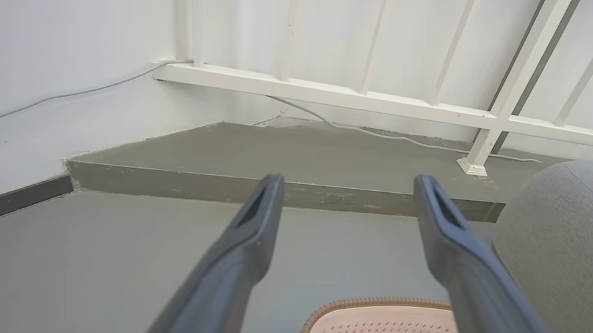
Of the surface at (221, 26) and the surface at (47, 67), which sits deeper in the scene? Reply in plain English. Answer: The surface at (221, 26) is further.
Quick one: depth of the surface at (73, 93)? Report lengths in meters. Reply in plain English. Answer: It's about 0.662 m away.
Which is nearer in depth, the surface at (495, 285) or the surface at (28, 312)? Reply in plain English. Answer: The surface at (495, 285) is closer to the camera.
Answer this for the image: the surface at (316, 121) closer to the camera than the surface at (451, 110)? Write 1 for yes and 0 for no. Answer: 0
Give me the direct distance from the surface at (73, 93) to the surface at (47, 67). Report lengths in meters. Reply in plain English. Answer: Around 0.065 m.
